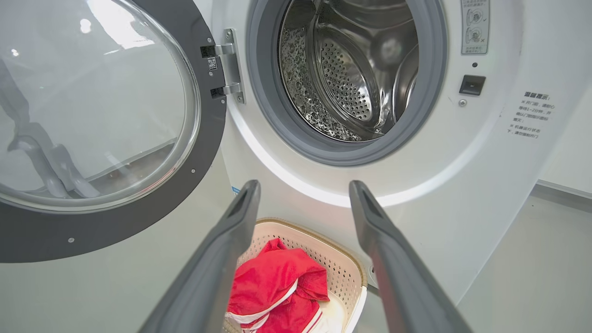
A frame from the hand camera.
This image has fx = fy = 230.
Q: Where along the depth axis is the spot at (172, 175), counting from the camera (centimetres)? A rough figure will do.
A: About 40 centimetres.
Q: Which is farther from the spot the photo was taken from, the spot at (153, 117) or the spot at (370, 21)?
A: The spot at (370, 21).
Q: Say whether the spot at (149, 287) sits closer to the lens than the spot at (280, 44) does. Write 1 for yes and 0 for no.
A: 0
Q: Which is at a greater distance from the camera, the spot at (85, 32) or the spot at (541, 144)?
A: The spot at (85, 32).
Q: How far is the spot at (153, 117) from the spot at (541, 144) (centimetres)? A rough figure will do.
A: About 51 centimetres.
